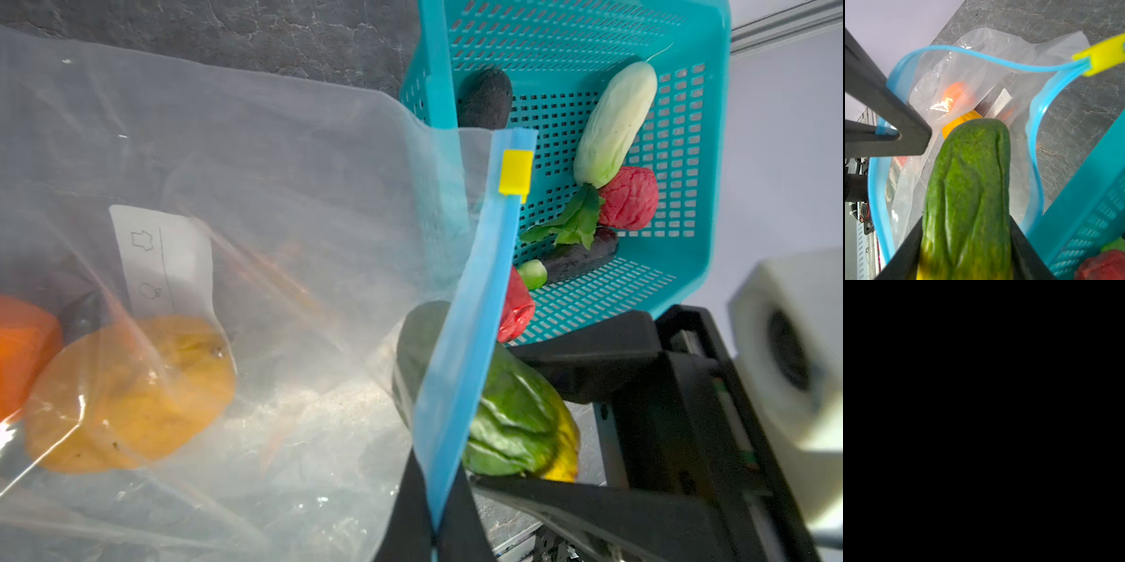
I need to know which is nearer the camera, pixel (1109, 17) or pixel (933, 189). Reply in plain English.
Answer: From the camera's viewpoint, the closer of pixel (1109, 17) and pixel (933, 189) is pixel (933, 189).
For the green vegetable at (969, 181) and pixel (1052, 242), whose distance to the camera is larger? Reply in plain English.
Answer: Of the green vegetable at (969, 181) and pixel (1052, 242), the camera is farther from pixel (1052, 242).
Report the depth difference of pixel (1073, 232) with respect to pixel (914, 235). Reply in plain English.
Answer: The additional distance from the camera to pixel (1073, 232), beyond pixel (914, 235), is 1.3 inches.
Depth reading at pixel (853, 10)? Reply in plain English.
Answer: The camera is separated from pixel (853, 10) by 13.9 inches.
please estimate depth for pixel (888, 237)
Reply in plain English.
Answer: Seen from the camera, pixel (888, 237) lies at a depth of 3.9 inches.
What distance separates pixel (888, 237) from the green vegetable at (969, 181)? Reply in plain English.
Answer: Measured in 3D, the distance from pixel (888, 237) to the green vegetable at (969, 181) is 3.0 inches.
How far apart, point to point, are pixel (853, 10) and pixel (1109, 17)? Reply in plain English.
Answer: Taking depth into account, pixel (853, 10) and pixel (1109, 17) are 21.4 inches apart.
